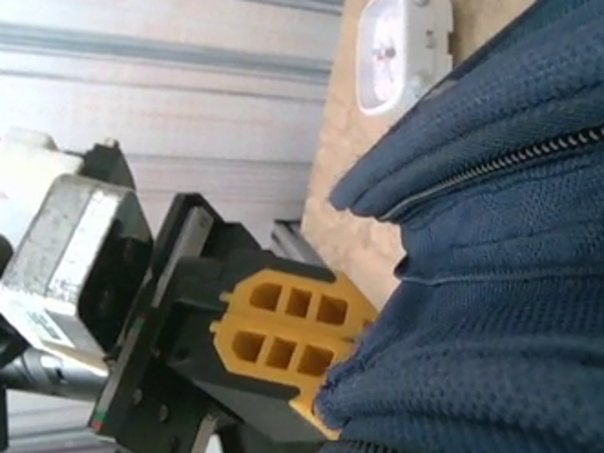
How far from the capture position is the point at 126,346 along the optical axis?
0.243 metres

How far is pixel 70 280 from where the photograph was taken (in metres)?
0.195

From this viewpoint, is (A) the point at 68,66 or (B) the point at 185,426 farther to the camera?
(A) the point at 68,66

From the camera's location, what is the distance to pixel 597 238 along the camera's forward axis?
2.80 inches

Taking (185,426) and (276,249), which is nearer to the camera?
(185,426)

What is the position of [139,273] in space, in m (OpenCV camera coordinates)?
(-0.052, 0.015, 0.236)

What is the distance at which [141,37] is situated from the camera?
0.686m

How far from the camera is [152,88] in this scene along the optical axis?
71.1cm

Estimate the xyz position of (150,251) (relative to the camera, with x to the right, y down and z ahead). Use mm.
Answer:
(-50, 8, 241)

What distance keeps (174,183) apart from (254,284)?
0.533m

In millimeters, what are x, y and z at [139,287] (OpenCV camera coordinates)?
(-53, 20, 239)

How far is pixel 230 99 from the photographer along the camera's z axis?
0.745 meters

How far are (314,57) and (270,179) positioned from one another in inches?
5.60

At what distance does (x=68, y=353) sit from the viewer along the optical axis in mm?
231

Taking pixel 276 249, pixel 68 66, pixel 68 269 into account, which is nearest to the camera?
pixel 68 269

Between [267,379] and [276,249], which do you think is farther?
[276,249]

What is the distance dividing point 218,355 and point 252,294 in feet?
0.079

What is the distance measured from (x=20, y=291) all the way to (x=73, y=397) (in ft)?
0.383

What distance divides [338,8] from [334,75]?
91 millimetres

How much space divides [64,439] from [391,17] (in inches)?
22.15

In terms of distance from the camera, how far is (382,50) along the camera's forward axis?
52.9 centimetres

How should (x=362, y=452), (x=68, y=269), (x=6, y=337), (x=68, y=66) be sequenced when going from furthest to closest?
(x=68, y=66), (x=6, y=337), (x=68, y=269), (x=362, y=452)

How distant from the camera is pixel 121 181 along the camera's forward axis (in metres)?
0.225
